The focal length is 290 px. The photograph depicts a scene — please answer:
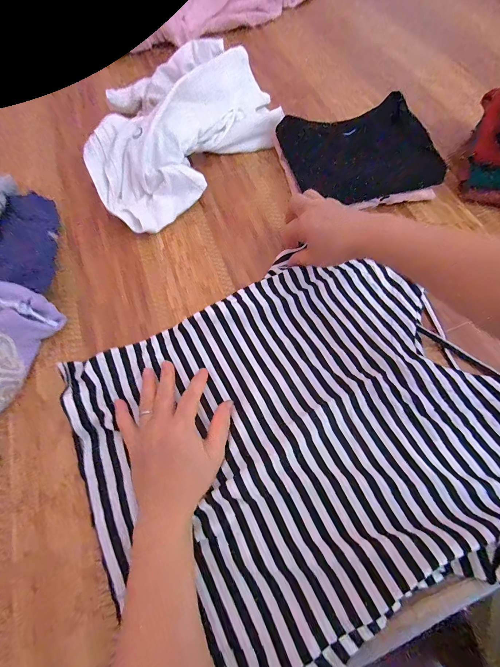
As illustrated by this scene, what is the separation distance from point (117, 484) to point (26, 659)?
0.480ft

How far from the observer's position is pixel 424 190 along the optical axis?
443 millimetres

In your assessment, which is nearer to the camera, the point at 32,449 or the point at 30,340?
the point at 32,449

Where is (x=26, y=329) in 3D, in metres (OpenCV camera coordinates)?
(-0.265, -0.005, 0.340)

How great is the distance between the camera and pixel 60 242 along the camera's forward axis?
423 mm

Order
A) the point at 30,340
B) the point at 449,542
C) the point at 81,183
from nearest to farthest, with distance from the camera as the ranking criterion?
1. the point at 449,542
2. the point at 30,340
3. the point at 81,183

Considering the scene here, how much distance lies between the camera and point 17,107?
1.831ft

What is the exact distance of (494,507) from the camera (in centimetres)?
27.5

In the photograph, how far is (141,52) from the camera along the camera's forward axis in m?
0.644

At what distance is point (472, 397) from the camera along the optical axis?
0.322 m

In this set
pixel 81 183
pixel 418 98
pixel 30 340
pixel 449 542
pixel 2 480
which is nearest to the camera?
pixel 449 542

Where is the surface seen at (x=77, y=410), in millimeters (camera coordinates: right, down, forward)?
(-181, 80, 299)

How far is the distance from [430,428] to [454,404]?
4.2cm

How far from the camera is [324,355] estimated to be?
0.347m

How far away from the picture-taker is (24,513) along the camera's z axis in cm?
28.7

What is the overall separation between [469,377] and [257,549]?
0.978 ft

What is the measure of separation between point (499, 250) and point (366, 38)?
58.0cm

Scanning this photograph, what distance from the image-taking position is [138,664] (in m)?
0.214

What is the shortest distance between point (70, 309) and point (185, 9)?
75.0 cm

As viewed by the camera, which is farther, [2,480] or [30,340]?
[30,340]

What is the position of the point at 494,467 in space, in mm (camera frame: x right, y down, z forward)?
(252, 138, 295)

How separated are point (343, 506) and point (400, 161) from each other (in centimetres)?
48.5

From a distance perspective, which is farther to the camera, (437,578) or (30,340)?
(30,340)
